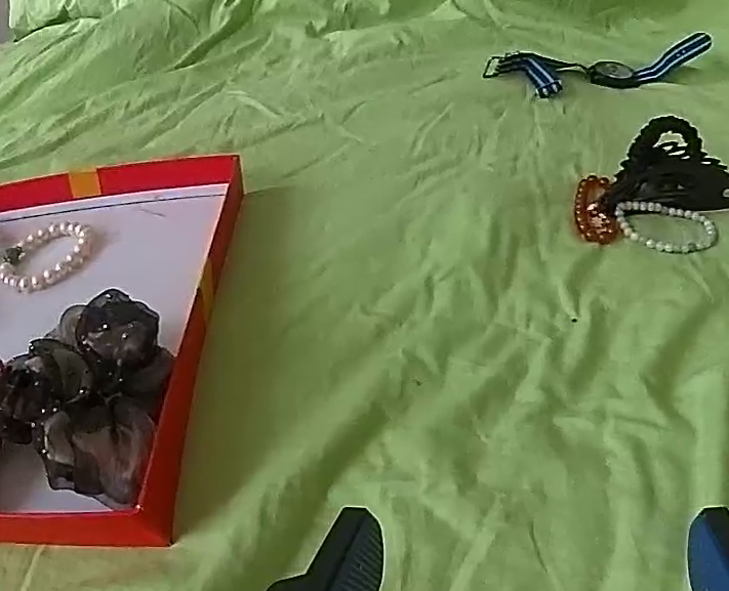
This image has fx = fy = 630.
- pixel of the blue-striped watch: (606, 69)
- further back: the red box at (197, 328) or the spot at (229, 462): red box at (197, 328)
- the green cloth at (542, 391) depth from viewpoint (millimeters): 280
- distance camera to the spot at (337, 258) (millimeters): 366
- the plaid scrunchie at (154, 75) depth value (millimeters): Plaid scrunchie not visible
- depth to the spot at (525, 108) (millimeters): 481
